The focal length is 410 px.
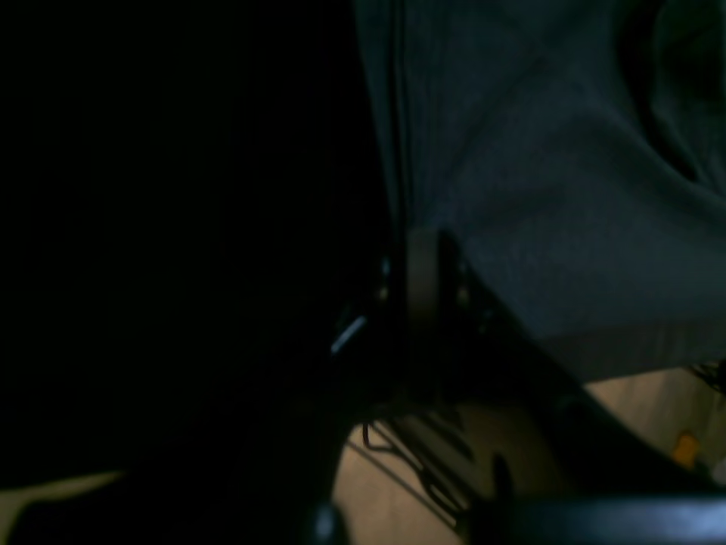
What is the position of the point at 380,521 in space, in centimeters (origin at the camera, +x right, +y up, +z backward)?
(5.4, -70.6, -115.5)

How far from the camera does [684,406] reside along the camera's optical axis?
213.5 cm

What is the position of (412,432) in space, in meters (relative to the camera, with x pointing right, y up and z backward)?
(0.048, -0.152, -0.386)

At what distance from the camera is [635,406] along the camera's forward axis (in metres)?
1.903

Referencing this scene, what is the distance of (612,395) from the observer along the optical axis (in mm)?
1795

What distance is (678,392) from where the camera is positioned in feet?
6.825

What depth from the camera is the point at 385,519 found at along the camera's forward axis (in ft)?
3.799

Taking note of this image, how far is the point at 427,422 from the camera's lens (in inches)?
14.78

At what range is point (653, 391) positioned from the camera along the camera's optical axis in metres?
1.959

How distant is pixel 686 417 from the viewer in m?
2.176

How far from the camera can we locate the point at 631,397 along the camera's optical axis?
1870 millimetres
